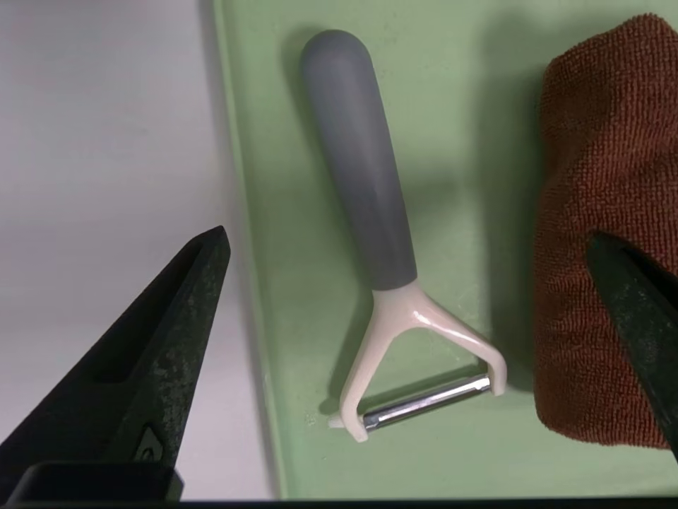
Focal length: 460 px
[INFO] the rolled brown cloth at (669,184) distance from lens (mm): 116
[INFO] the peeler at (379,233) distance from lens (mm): 154
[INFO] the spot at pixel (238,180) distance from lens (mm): 166
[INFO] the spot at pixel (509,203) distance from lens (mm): 170
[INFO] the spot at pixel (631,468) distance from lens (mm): 191
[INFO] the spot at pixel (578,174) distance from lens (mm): 127
